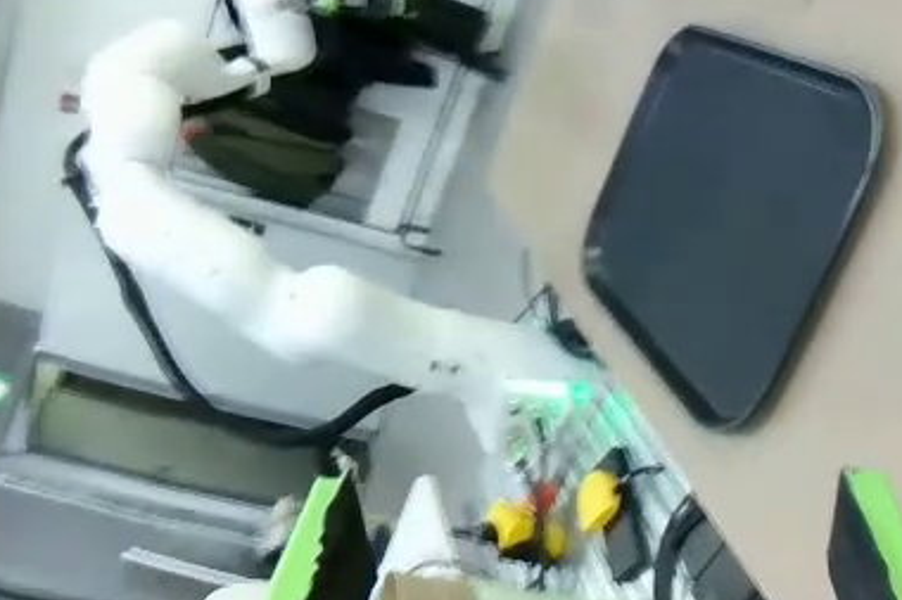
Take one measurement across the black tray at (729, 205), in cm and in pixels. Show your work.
Physical size: about 25.7 cm
Edge pixels: (660, 370), (790, 59)
Apparent size = sqrt((790 - 660)^2 + (370 - 59)^2) = 337 px
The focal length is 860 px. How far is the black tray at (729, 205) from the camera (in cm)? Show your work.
Distance from the camera = focal length * physical size / apparent size = 860 * 25.7 / 337 = 65.6 cm
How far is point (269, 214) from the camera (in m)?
4.314
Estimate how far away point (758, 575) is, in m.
0.507
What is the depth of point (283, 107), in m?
3.927
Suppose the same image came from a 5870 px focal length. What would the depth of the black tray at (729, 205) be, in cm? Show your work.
Distance from the camera = focal length * physical size / apparent size = 5870 * 25.7 / 337 = 447.7 cm
